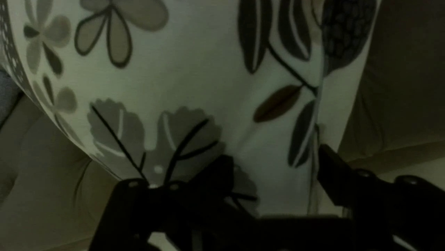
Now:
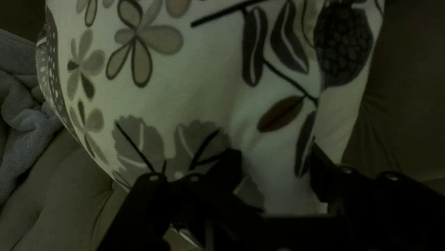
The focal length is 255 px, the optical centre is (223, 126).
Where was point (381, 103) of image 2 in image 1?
[375, 72]
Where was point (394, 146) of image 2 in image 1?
[382, 117]
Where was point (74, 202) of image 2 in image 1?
[51, 169]
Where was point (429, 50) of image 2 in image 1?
[430, 13]
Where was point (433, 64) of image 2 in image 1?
[432, 30]
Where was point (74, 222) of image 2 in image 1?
[53, 190]
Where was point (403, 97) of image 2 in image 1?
[398, 66]
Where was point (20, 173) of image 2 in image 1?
out of view
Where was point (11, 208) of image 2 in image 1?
out of view
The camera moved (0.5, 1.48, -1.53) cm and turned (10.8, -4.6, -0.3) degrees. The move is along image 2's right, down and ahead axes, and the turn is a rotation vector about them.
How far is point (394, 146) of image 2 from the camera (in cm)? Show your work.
Match in image 1: (382, 117)
Lens distortion: small
With the camera's turn undone = (382, 117) rotated by (-10.8, 4.6, 0.3) degrees = (414, 167)
Parallax in y = 167 - 146 = 21 px
Pixels from centre = 167 - 126 = 41 px
Depth = (focal length × move down - pixels from centre × move ahead) / parallax = (255 × 1.48 - 41 × (-1.53)) / 21 = (377.4 - (-62.73)) / 21 = 440.13 / 21 = 21.0 cm
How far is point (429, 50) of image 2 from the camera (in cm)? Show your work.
Match in image 1: (430, 13)
Lens distortion: small
With the camera's turn undone = (430, 13) rotated by (-10.8, 4.6, 0.3) degrees = (452, 62)
Parallax in x = 452 - 429 = 23 px
Pixels from centre = 452 - 223 = 229 px
Depth = (focal length × move right - pixels from centre × move ahead) / parallax = (255 × 0.5 - 229 × (-1.53)) / 23 = (127.5 - (-350.37)) / 23 = 477.87 / 23 = 20.8 cm
